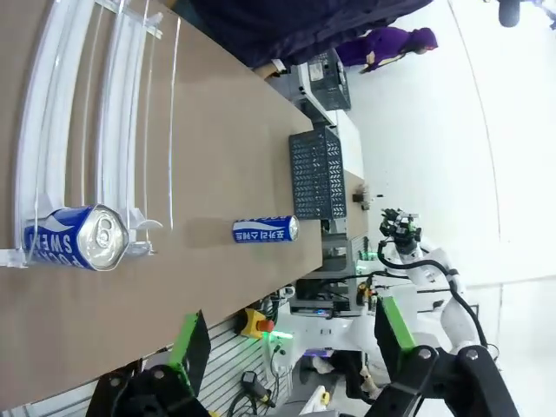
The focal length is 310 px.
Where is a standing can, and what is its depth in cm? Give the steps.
Location: (265, 230)
Endpoints: (265, 217), (266, 242)
Size in pixels = √((266 − 265)² + (242 − 217)²) = 25 px
Physical size ≈ 5.1 cm
Depth = focal length × physical size / size in pixels = 310 × 5.1 / 25 = 63.2 cm
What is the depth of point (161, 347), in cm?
43.7
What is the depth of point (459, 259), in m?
3.96
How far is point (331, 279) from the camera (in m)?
2.86
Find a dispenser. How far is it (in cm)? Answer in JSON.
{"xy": [52, 103], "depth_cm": 28.0}
